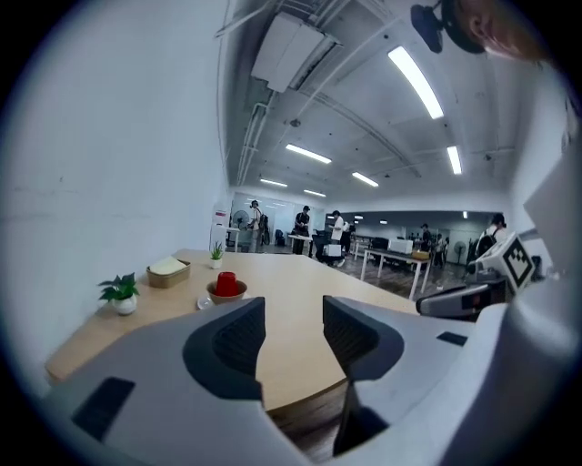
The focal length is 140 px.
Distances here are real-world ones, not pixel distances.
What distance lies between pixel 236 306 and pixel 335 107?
3.250 m

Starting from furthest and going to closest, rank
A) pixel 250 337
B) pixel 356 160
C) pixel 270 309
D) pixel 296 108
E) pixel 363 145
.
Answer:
pixel 356 160, pixel 363 145, pixel 296 108, pixel 270 309, pixel 250 337

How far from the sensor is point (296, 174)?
18.121 ft

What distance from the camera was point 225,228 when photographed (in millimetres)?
2675

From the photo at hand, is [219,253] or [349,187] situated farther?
[349,187]

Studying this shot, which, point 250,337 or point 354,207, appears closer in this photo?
point 250,337

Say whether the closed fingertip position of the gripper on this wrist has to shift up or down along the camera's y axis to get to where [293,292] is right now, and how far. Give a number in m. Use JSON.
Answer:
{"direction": "down", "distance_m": 0.178}

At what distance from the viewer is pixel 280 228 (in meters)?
5.320

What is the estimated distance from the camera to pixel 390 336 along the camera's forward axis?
0.048m

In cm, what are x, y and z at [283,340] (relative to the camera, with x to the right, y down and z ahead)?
(-2.3, 23.4, 24.6)

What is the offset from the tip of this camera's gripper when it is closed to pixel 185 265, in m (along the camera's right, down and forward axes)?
(-0.429, 0.078, 0.332)

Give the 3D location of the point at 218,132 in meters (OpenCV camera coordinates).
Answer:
(-1.049, -1.383, 1.527)

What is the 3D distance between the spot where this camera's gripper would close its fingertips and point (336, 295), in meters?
0.464

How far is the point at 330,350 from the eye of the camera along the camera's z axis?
0.730 ft

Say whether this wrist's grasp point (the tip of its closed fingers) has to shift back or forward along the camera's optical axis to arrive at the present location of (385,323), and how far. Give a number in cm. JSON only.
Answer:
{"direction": "back", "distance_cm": 5.1}

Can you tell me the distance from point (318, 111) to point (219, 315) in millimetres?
3581

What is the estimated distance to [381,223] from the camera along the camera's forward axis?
474.9 centimetres

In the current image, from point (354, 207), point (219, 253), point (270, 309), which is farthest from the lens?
point (354, 207)

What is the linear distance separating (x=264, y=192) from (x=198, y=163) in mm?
4468

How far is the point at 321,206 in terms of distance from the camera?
5.532 m

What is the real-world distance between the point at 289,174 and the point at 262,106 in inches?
152.13

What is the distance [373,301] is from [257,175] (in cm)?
598.2

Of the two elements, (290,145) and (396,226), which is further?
(396,226)

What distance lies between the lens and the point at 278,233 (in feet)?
17.415

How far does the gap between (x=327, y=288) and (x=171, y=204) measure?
1.007 metres

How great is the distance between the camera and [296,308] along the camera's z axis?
0.382 metres

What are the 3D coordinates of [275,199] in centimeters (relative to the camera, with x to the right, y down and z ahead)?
(-72.7, -128.5, 544.8)
